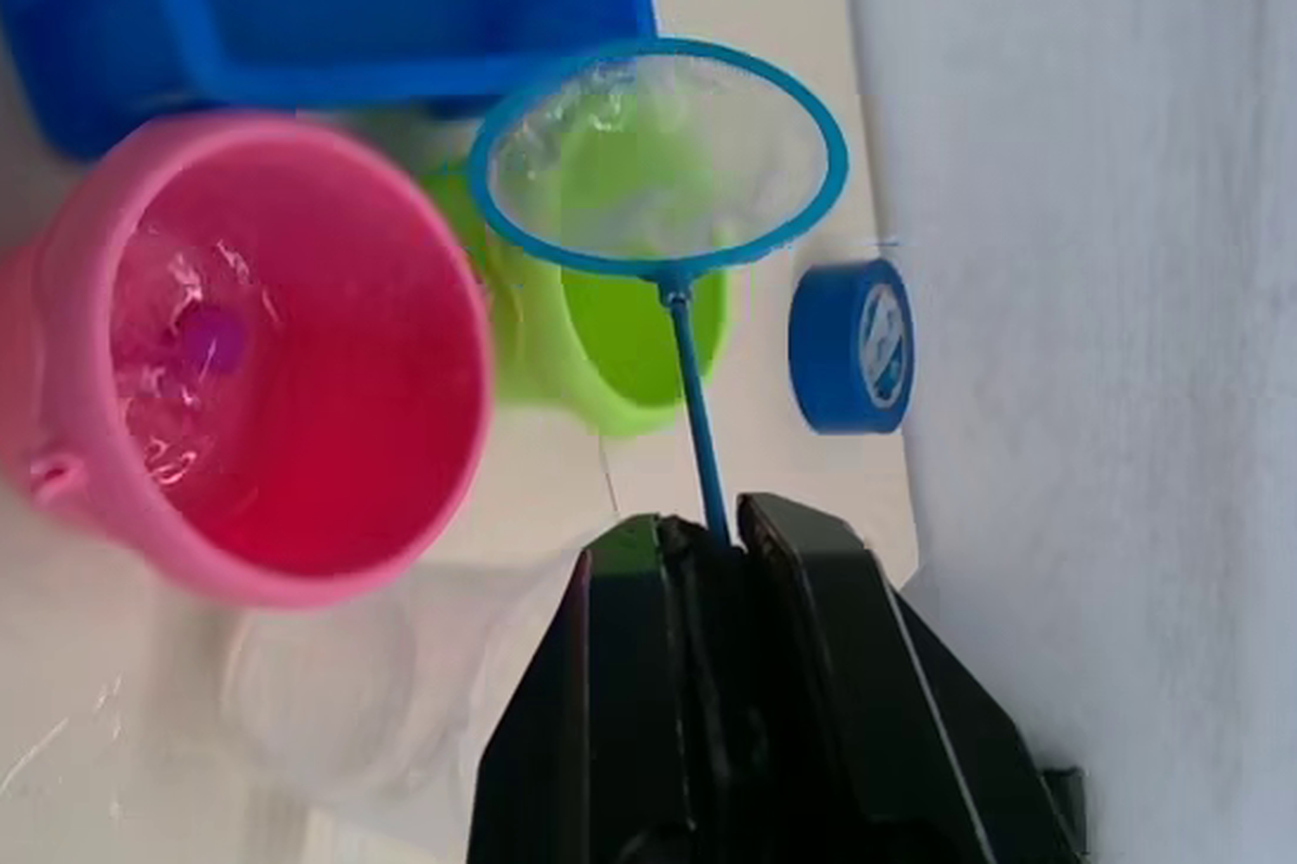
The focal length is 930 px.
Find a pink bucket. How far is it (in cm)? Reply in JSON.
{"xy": [228, 370], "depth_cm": 25.8}
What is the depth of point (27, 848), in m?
0.255
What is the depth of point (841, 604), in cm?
6.8
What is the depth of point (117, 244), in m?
0.173
